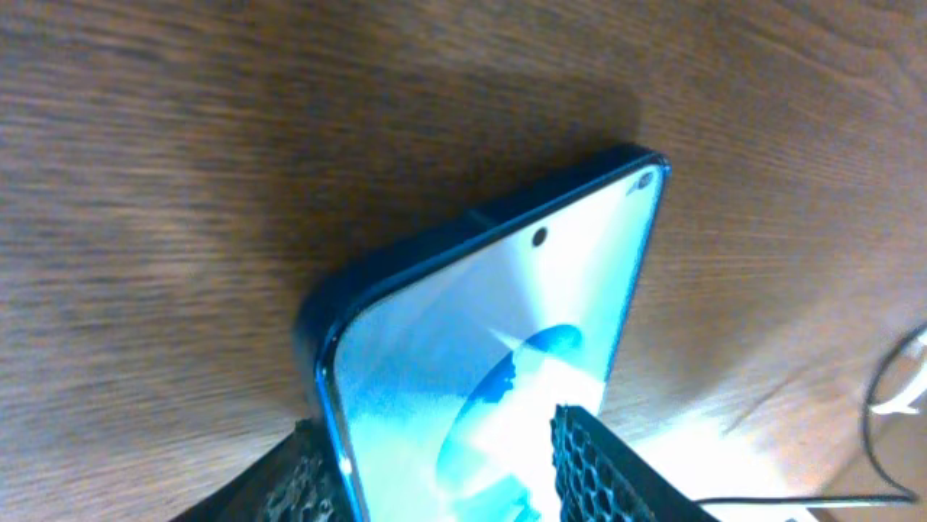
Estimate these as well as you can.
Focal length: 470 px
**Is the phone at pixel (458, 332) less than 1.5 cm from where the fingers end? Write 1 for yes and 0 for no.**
0

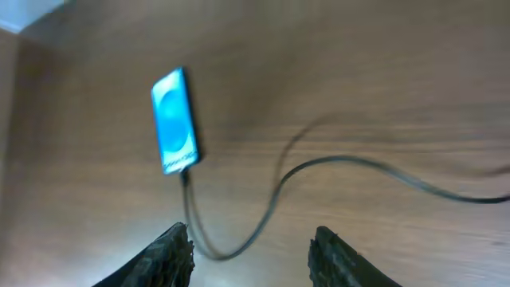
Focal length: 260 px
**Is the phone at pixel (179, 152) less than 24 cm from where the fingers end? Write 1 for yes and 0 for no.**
0

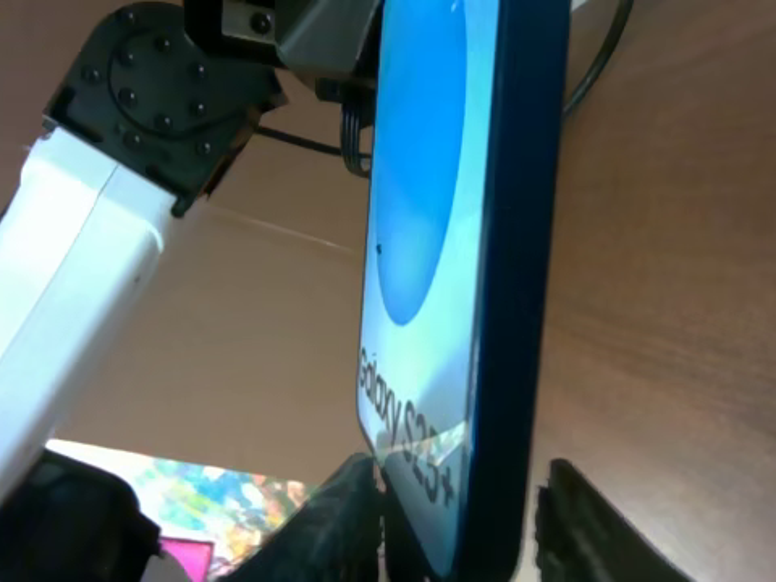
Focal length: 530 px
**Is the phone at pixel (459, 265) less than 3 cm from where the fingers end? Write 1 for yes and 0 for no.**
0

